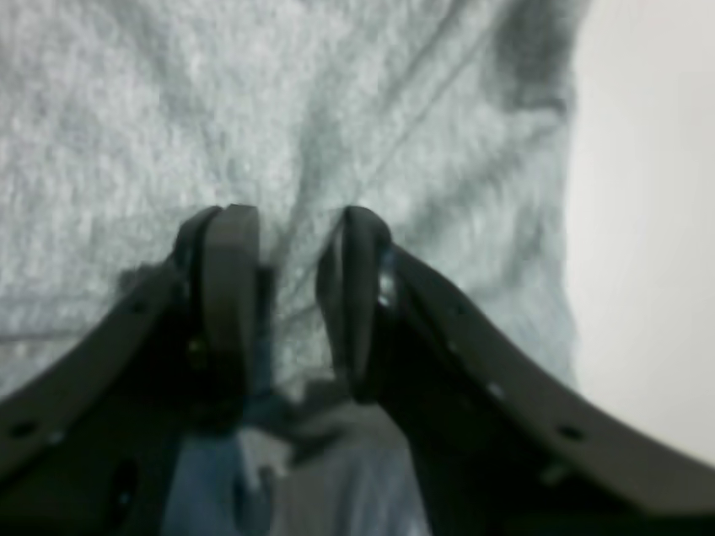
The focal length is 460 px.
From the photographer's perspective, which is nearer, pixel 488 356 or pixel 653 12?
pixel 488 356

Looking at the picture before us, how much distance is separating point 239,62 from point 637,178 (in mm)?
124

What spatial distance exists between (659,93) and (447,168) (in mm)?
79

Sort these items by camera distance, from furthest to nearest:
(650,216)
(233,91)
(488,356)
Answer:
(650,216), (233,91), (488,356)

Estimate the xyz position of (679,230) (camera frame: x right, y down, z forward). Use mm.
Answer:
(105, -12, 158)

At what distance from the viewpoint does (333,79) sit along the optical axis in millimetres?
114

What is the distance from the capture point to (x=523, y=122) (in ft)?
0.43

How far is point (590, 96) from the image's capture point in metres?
0.14

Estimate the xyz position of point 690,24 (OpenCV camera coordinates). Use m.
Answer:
(0.103, -0.076, 0.150)

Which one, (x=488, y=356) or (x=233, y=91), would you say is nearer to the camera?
(x=488, y=356)

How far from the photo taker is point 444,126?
0.12 m

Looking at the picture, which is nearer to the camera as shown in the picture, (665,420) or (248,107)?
(248,107)

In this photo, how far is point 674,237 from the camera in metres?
0.16

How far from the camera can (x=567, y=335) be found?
0.479 feet

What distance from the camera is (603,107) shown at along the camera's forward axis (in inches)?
5.60

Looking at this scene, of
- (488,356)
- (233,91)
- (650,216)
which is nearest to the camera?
(488,356)

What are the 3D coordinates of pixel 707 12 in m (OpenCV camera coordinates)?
(0.109, -0.080, 0.151)

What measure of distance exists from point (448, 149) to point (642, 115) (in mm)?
69

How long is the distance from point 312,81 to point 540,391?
8.7cm

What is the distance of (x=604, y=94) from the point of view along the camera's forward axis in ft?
0.47

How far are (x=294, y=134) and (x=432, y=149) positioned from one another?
37 mm

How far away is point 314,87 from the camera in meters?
0.11
